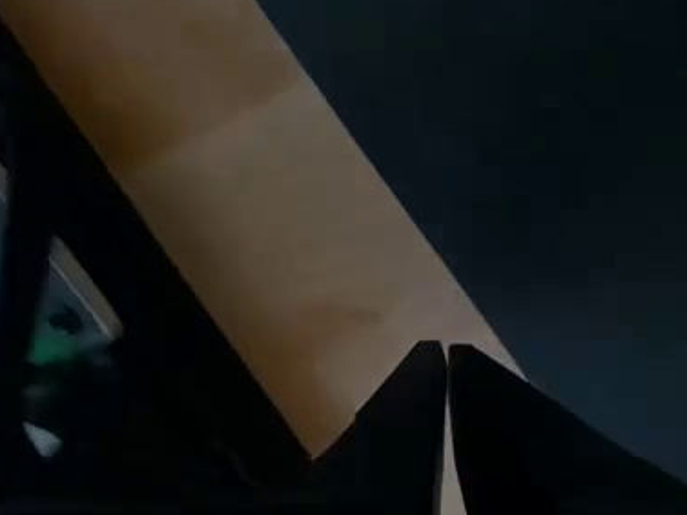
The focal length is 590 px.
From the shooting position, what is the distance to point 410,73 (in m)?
0.099

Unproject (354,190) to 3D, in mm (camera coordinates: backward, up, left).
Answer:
(-117, 13, -2)

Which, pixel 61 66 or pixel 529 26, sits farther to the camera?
pixel 61 66

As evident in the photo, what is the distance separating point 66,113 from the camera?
138 millimetres

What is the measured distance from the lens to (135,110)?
5.08 inches

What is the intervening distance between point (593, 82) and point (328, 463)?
67 millimetres

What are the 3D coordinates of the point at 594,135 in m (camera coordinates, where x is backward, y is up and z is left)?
(-0.091, 0.019, -0.040)

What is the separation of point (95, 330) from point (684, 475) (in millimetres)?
132

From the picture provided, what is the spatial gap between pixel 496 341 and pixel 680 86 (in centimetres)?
6.0

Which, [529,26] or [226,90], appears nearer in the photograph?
[529,26]

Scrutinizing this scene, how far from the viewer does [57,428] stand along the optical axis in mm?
133

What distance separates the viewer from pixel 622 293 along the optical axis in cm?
10.3

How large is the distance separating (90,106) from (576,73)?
0.335 ft

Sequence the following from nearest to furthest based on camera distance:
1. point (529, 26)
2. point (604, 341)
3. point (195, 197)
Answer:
point (529, 26) < point (604, 341) < point (195, 197)

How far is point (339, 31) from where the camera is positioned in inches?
3.96

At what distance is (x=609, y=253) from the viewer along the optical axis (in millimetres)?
100

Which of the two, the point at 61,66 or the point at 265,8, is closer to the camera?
the point at 265,8

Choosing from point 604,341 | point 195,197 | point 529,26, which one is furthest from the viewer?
point 195,197

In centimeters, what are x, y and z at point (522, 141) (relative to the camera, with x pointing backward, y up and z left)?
(-9.7, 1.9, -3.0)

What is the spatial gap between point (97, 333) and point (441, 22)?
0.099m

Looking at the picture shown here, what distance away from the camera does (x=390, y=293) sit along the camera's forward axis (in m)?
0.127

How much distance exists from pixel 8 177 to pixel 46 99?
0.80 inches

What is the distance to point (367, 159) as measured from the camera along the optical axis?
0.112 meters
